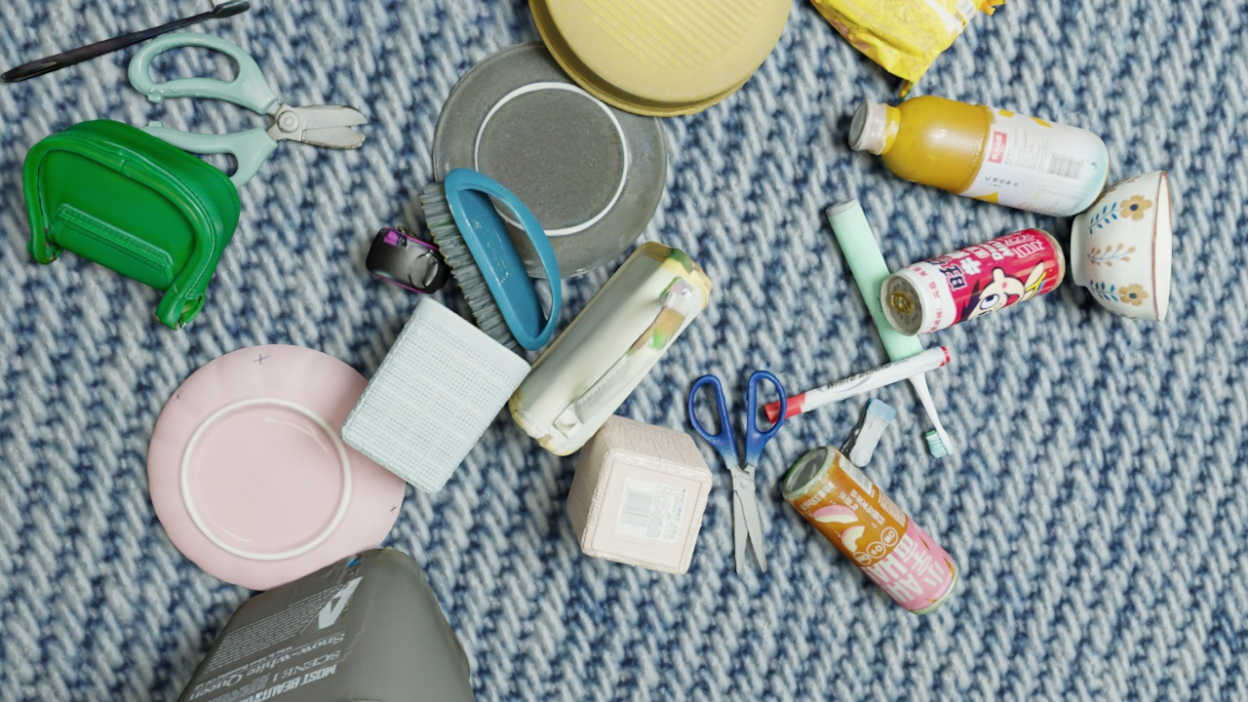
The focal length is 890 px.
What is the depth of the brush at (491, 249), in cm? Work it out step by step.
Opposite edges: (452, 169), (544, 345)
Real size parallel to the image plane ≈ 14.3 cm
Size in pixels = sqrt((544 - 452)^2 + (345 - 169)^2) = 199 px
Depth = focal length * real size / size in pixels = 890 * 14.3 / 199 = 64.0 cm
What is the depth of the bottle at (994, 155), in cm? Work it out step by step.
Opposite edges: (851, 122), (1105, 180)
Real size parallel to the image plane ≈ 19.8 cm
Size in pixels = sqrt((1105 - 851)^2 + (180 - 122)^2) = 261 px
Depth = focal length * real size / size in pixels = 890 * 19.8 / 261 = 67.5 cm
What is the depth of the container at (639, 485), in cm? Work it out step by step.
Opposite edges: (655, 425), (620, 562)
Real size parallel to the image plane ≈ 10.5 cm
Size in pixels = sqrt((655 - 620)^2 + (562 - 425)^2) = 141 px
Depth = focal length * real size / size in pixels = 890 * 10.5 / 141 = 66.3 cm
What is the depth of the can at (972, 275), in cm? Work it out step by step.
Opposite edges: (883, 312), (1063, 252)
Real size parallel to the image plane ≈ 14.4 cm
Size in pixels = sqrt((1063 - 883)^2 + (312 - 252)^2) = 190 px
Depth = focal length * real size / size in pixels = 890 * 14.4 / 190 = 67.5 cm
